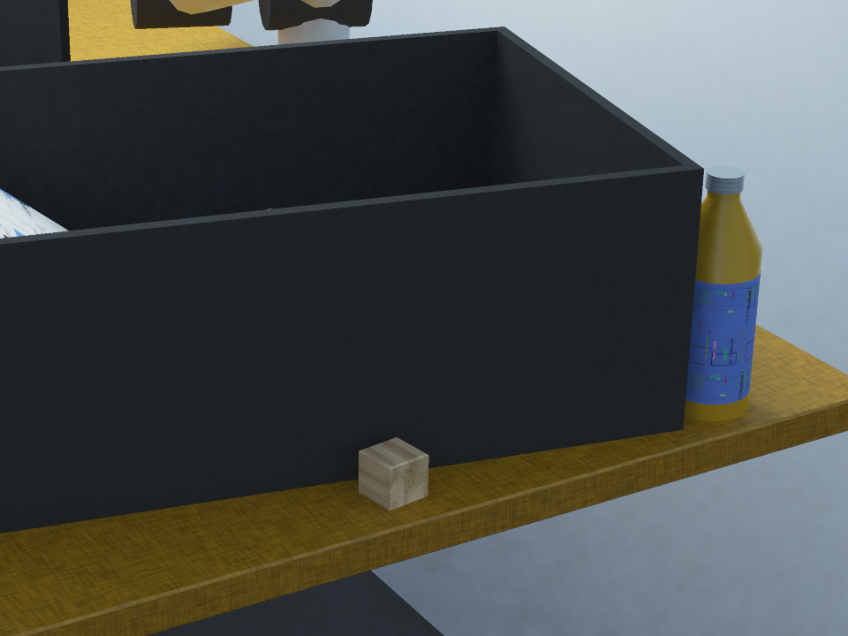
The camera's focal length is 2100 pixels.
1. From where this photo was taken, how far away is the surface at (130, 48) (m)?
2.59 metres
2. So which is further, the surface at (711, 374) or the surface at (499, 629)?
The surface at (499, 629)
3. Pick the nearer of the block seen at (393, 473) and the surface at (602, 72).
The block seen at (393, 473)
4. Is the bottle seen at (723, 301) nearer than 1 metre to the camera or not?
No
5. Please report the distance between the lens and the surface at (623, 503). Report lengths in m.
2.49 metres
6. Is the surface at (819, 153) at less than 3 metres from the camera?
Yes
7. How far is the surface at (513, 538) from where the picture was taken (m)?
2.73 metres
